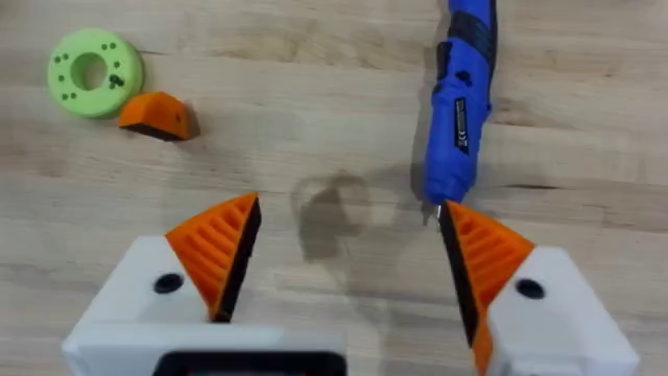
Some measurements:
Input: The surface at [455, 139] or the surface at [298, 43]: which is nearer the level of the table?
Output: The surface at [298, 43].
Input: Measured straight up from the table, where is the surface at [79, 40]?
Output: 2.0 centimetres.
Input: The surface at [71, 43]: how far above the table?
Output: 2.0 centimetres.
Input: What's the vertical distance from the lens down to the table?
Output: 38.1 centimetres.
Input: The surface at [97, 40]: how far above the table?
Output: 2.0 centimetres.
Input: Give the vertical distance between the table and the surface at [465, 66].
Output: 3.8 centimetres.
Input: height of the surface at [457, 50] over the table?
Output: 3.5 centimetres.
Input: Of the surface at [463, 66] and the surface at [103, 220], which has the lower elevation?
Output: The surface at [103, 220].
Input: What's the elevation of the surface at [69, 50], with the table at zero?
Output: 2.0 centimetres.
